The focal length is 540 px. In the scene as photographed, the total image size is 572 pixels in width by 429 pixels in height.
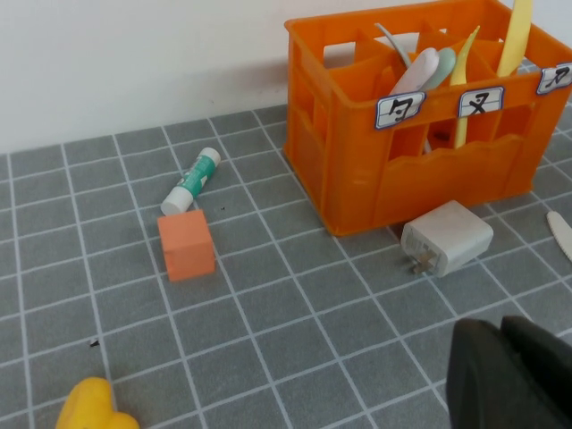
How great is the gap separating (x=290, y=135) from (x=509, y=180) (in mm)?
202

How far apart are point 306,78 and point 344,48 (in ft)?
0.46

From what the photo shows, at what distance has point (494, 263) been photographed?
450 mm

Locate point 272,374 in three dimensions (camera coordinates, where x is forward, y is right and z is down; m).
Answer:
(0.371, -0.008, 0.104)

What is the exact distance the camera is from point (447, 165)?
1.445ft

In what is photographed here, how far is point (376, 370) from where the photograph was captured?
37.5 centimetres

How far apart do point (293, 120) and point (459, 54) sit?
16.7cm

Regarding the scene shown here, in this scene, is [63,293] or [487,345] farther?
[63,293]

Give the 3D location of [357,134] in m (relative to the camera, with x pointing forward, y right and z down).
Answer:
(0.384, 0.053, -0.063)

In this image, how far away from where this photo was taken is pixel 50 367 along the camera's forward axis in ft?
1.22

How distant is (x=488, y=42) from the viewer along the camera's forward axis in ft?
1.59

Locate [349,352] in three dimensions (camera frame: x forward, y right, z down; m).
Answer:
(0.384, 0.047, 0.093)

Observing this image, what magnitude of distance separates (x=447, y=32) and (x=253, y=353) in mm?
363

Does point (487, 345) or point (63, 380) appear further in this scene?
point (63, 380)

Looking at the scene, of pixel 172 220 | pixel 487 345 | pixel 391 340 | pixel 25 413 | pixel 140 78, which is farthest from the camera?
pixel 140 78

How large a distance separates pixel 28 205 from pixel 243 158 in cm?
20.4

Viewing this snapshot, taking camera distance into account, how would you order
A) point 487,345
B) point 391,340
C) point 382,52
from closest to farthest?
point 487,345 → point 391,340 → point 382,52

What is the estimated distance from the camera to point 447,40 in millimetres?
494

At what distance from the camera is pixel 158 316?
40.4 centimetres

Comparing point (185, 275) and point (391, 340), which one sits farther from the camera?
point (185, 275)

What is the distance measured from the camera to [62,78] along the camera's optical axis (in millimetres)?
517

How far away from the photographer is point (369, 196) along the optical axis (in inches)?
17.20
